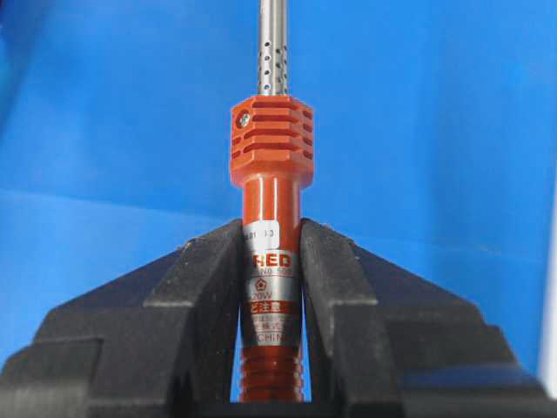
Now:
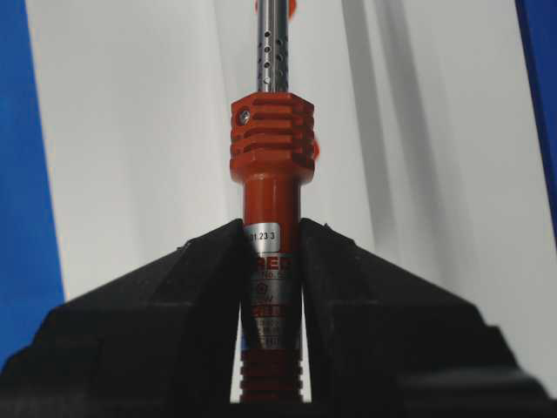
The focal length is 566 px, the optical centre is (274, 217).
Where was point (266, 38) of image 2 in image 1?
moved
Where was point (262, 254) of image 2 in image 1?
moved
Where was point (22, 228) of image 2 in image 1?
[515, 170]
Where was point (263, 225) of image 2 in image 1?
moved
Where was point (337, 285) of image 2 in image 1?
on the gripper
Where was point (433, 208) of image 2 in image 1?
out of view
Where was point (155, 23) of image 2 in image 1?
out of view
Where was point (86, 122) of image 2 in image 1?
out of view
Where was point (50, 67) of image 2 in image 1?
out of view
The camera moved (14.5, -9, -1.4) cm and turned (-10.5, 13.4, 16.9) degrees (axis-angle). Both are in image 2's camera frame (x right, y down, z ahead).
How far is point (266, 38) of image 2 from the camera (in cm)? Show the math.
In image 1: it moved, so can't triangulate
Estimated depth ≈ 16.1 cm
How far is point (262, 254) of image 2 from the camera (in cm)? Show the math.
In image 1: it moved, so can't triangulate
Estimated depth ≈ 15.0 cm
